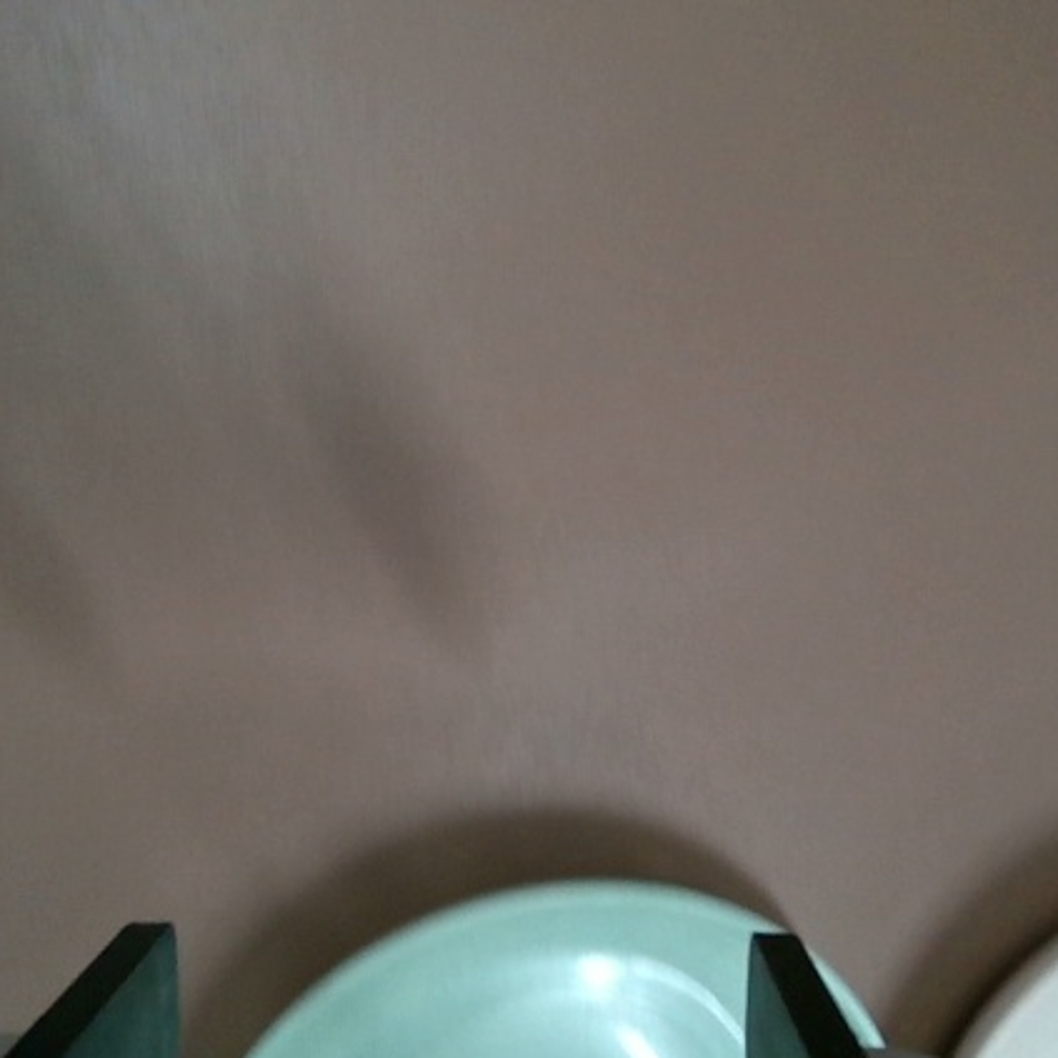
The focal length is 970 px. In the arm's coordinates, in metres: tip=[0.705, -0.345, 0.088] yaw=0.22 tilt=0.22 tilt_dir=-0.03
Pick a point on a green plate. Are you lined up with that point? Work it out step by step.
Green plate: at (569, 1004)
Going straight down, the gripper lands at: (412, 802)
Offset right in the image ≈ 0.040 m
Offset up in the image ≈ -0.060 m
Image right, in the arm's axes = (cos(yaw), sin(yaw)) = (cos(0.22), sin(0.22)) = (0.976, 0.218)
Image up, in the arm's axes = (-sin(yaw), cos(yaw)) = (-0.218, 0.976)
Move = offset right × image right + offset up × image up = 0.040 × (0.976, 0.218) + (-0.060) × (-0.218, 0.976) = (0.052, -0.050) m
Goal = tip + move = (0.705, -0.345) + (0.052, -0.050) = (0.757, -0.395) m
Distance to move = √(0.052² + (-0.050)²) = 0.072 m
Lined up (within 0.02 m)? 0.072 ≥ 0.02, so no
